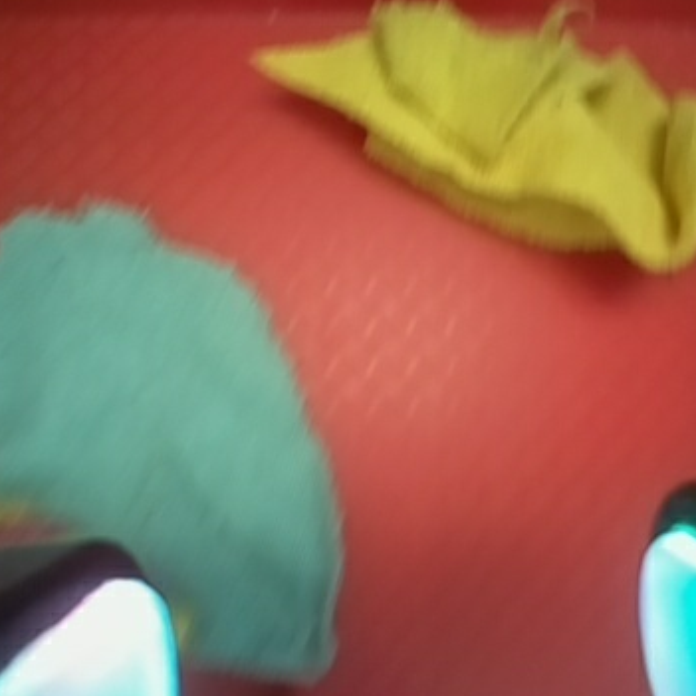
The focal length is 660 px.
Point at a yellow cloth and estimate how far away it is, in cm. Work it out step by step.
Location: (552, 143)
Endpoints: (461, 214), (570, 38)
Span in the image = √((570 - 461)² + (214 - 38)²) = 207 px
Real span ≈ 5.6 cm
Distance = focal length × real span / span in the image = 660 × 5.6 / 207 = 17.9 cm
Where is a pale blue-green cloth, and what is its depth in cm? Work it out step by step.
Location: (116, 373)
Endpoints: (45, 212), (227, 666)
Span in the image = √((227 - 45)² + (666 - 212)²) = 489 px
Real span ≈ 14.0 cm
Distance = focal length × real span / span in the image = 660 × 14.0 / 489 = 18.9 cm
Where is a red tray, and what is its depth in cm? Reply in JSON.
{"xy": [512, 401], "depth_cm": 19.6}
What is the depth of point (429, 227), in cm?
19.9
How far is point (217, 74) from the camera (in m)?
0.199
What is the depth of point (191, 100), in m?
0.197
